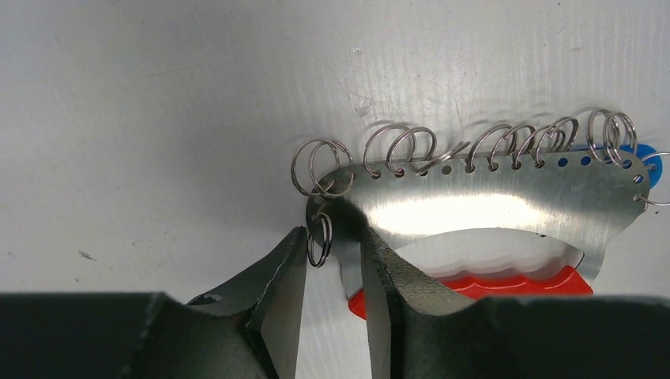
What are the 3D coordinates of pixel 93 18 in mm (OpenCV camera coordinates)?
(-87, -62, 120)

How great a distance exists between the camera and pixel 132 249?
148 mm

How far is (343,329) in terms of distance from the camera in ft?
0.550

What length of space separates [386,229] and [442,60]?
2.85 inches

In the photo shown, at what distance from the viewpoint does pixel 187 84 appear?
5.05 inches

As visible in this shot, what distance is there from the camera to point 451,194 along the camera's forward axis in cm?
14.8

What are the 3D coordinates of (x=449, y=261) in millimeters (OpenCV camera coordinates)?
(51, 32, 159)

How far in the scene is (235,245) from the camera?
0.492 feet

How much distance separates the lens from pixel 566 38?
0.131 meters

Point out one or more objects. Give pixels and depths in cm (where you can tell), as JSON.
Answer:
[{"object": "small hanging ring", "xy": [320, 239]}, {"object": "curved silver plate", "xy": [490, 209], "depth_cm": 15.1}, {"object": "blue tag", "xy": [644, 154], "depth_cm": 14.8}, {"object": "red crescent strap", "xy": [506, 286], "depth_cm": 16.2}]

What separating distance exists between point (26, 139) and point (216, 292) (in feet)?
0.377

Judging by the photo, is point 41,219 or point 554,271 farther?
point 554,271

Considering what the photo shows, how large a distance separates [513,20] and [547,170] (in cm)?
6.3

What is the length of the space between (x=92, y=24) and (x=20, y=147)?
0.186ft

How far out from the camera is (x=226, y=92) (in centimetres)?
13.0

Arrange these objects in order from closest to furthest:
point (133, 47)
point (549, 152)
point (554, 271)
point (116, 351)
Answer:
point (116, 351), point (133, 47), point (549, 152), point (554, 271)

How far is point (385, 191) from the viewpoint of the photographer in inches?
5.74

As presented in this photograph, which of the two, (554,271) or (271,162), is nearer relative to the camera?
(271,162)
